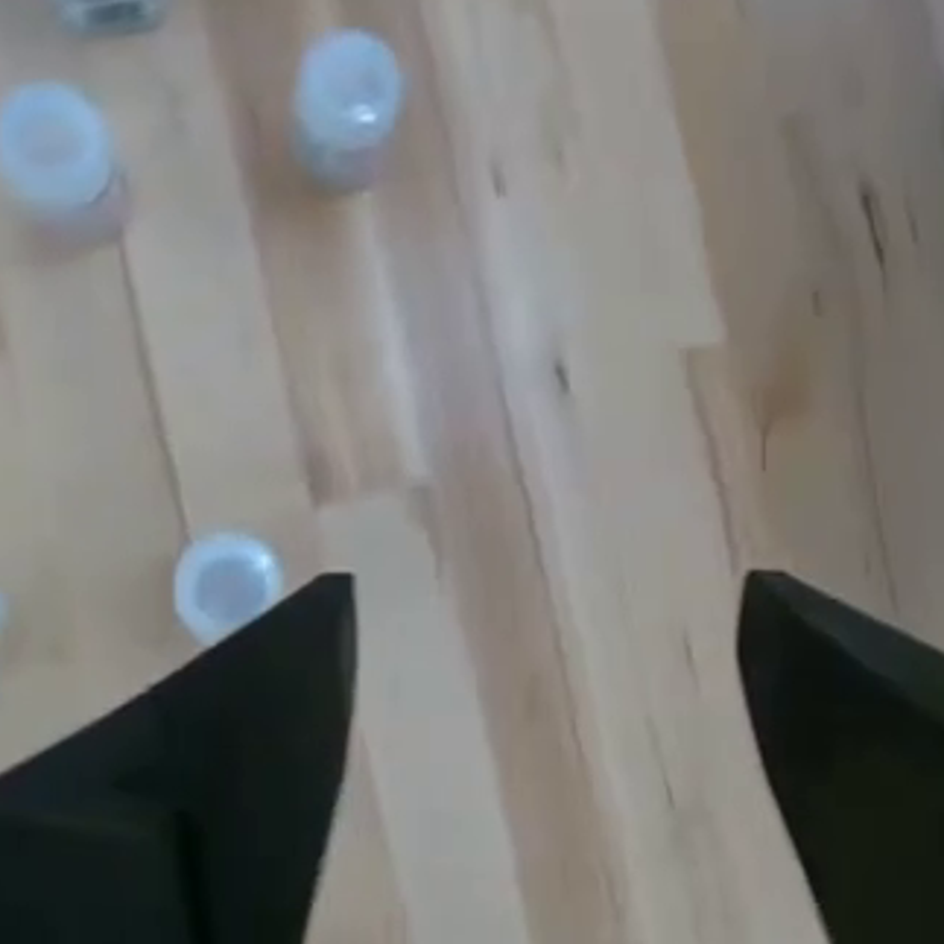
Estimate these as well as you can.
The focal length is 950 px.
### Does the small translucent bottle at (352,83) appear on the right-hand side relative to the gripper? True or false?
False

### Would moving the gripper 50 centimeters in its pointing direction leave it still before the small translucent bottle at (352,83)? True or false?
False

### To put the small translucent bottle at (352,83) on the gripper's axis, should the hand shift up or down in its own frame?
Up

